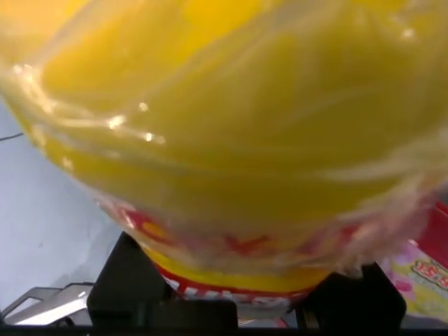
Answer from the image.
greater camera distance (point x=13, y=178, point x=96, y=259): point x=13, y=178
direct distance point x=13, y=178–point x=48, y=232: 0.33 m
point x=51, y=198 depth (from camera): 1.23 m
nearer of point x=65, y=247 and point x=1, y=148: point x=65, y=247
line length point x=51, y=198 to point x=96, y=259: 0.35 m
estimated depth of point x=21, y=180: 1.28 m
